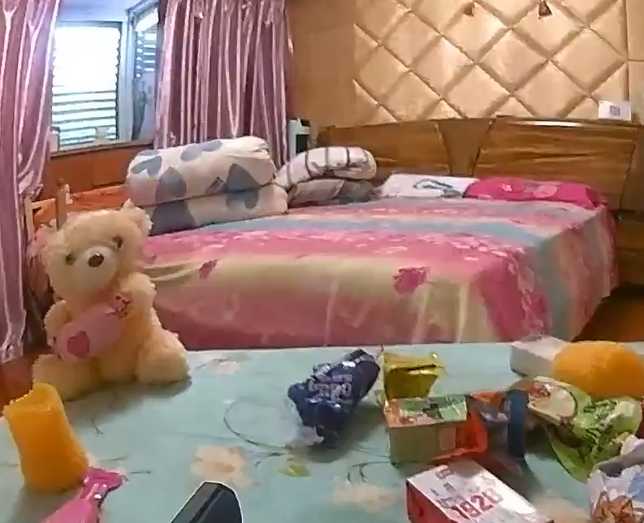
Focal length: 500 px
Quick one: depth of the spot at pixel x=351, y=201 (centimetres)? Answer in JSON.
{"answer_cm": 228.3}
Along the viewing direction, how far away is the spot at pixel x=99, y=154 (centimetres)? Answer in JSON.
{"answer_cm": 250.2}
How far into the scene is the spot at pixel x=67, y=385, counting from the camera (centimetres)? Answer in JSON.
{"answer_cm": 54.8}
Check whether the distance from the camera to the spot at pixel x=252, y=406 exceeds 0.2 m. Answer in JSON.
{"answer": true}
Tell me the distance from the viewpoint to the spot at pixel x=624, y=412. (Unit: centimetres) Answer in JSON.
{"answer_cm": 29.6}
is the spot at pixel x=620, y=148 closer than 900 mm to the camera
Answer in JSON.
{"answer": false}
